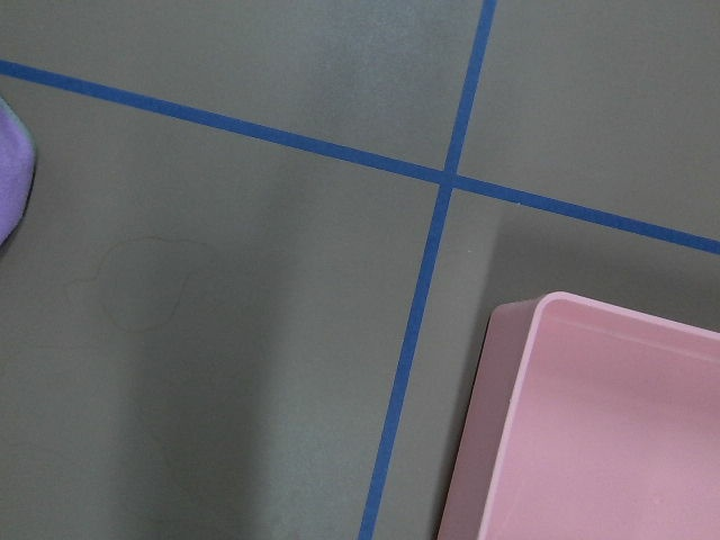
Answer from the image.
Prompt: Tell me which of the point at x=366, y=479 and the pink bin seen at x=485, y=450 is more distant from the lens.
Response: The point at x=366, y=479

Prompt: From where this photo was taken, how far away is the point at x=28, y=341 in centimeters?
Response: 36.5cm

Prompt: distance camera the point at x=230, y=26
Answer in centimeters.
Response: 38.1cm

